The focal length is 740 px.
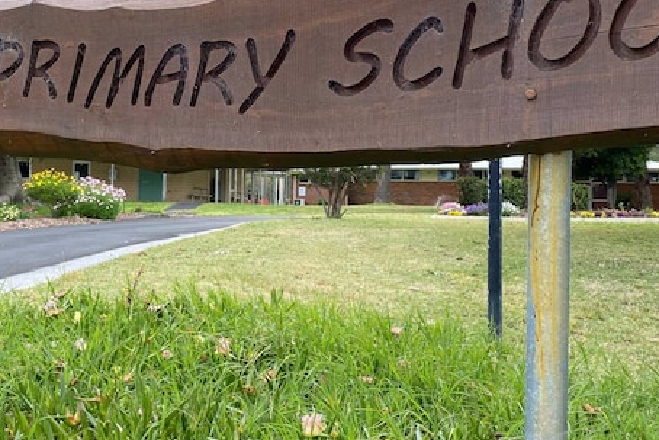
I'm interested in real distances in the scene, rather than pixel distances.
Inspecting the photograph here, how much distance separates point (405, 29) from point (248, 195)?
118ft

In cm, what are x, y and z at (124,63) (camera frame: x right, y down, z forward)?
(-55, -42, 191)

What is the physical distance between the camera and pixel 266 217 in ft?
58.1

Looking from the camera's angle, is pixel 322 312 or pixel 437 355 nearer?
pixel 437 355

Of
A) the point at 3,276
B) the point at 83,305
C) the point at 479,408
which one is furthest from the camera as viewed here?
the point at 3,276

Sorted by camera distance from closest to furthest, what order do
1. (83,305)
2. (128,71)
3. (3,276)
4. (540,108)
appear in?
(540,108), (128,71), (83,305), (3,276)

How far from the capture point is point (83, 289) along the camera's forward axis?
3533 millimetres

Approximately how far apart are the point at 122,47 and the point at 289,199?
3552 cm

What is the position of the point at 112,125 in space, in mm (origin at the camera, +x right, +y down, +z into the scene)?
(-581, -252, 1917)

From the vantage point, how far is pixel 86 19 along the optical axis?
6.41 ft

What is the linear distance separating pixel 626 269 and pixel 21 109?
20.0 feet

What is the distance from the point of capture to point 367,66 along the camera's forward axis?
65.4 inches

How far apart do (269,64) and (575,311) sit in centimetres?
354

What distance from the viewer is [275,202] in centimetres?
3592

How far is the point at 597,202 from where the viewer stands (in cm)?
2724

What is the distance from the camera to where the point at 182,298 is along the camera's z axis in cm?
339

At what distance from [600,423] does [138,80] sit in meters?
1.61

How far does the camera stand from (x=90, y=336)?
2738 millimetres

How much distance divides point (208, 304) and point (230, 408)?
126cm

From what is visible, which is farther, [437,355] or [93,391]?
[437,355]

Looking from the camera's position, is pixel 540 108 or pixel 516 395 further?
pixel 516 395

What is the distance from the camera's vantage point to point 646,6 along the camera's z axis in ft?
4.60

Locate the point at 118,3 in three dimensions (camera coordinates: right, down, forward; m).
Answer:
(-0.57, -0.59, 1.92)
